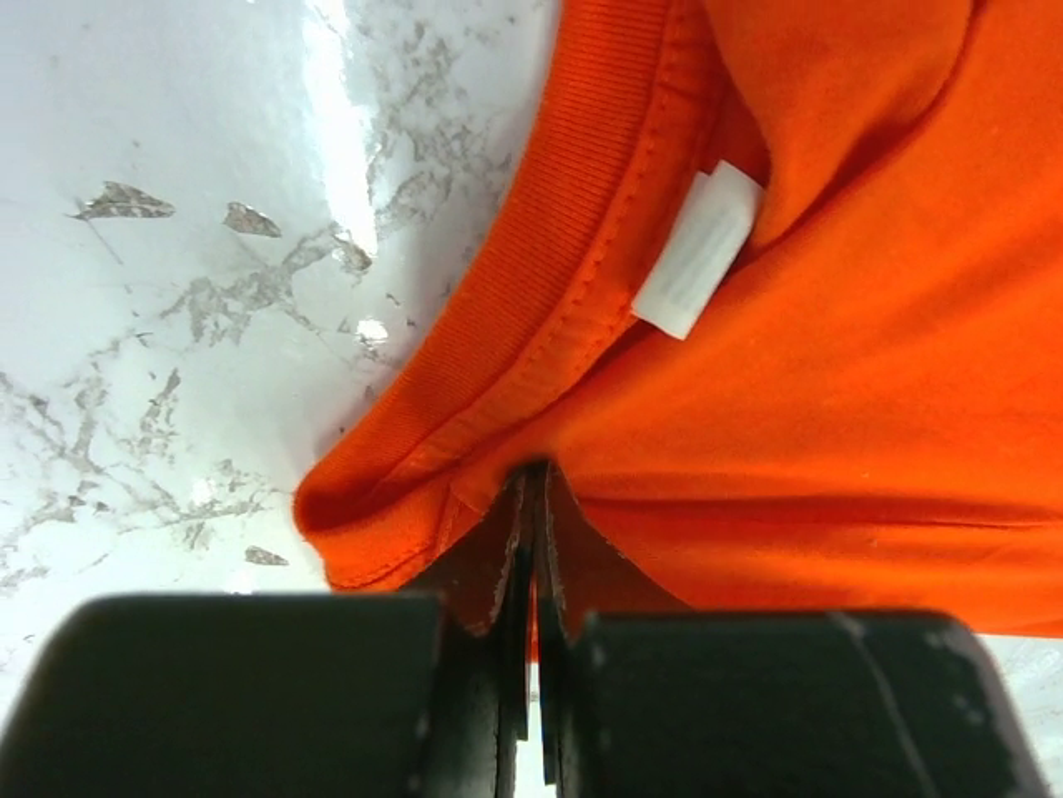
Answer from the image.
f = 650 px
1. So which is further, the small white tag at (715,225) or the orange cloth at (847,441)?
orange cloth
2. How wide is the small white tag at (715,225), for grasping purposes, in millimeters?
11
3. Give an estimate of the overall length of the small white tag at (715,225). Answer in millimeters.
28
